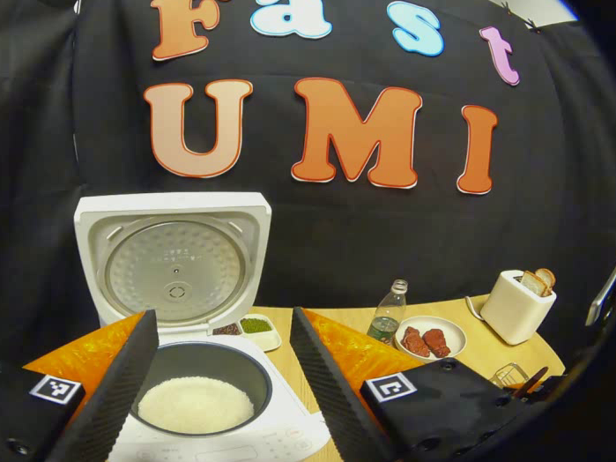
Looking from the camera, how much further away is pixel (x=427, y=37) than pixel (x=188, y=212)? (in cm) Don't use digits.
thirty-seven centimetres
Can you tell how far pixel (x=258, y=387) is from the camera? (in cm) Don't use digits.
thirty-five centimetres
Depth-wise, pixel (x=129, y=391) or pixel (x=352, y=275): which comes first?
pixel (x=129, y=391)
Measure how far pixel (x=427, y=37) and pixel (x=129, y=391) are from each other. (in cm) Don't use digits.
one hundred eight centimetres
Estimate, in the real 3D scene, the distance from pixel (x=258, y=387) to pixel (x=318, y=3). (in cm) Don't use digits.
one hundred seven centimetres
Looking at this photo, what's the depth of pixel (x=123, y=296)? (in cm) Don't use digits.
thirty-one centimetres
